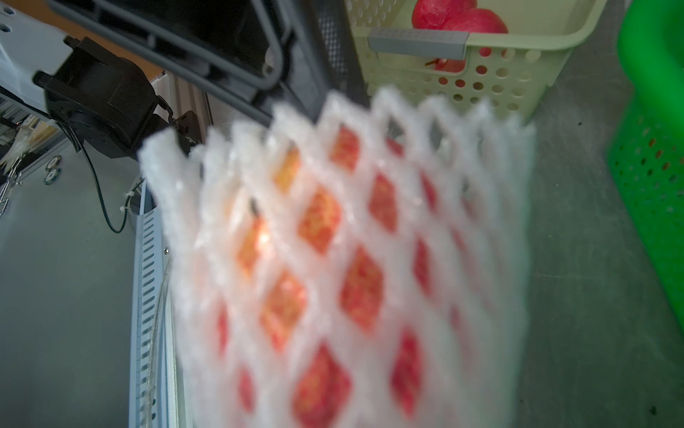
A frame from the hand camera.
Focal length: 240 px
I'd like the distance from the camera to pixel (x=129, y=121). Use centimetres. Use a full sentence.
=> Relative to the camera, pixel (x=129, y=121) sits at a depth of 26.8 cm.
I'd like the distance from the camera to pixel (x=548, y=391). Use centimetres. Use a full sentence.
=> Relative to the camera, pixel (x=548, y=391) sits at a depth of 14.4 cm.
I'd like the distance from the camera to pixel (x=85, y=266). Use centimetres. Use a full sentence.
=> Relative to the camera, pixel (x=85, y=266) sits at a depth of 34.7 cm.
I'd like the distance from the camera to pixel (x=541, y=298). Use centimetres. Use a full sentence.
=> Relative to the camera, pixel (x=541, y=298) sits at a depth of 16.3 cm.
I'd like the distance from the camera to pixel (x=119, y=199). Use centimetres. Use a full sentence.
=> Relative to the camera, pixel (x=119, y=199) sits at a depth of 38.4 cm.
I'd like the distance from the camera to pixel (x=593, y=100). Use centimetres. Use a full sentence.
=> Relative to the camera, pixel (x=593, y=100) sits at a depth of 20.0 cm.
From pixel (x=548, y=391), how far is pixel (x=593, y=100)? Use centimetres. Use a full sentence.
=> Between pixel (x=548, y=391) and pixel (x=593, y=100), the distance is 21.4 cm.
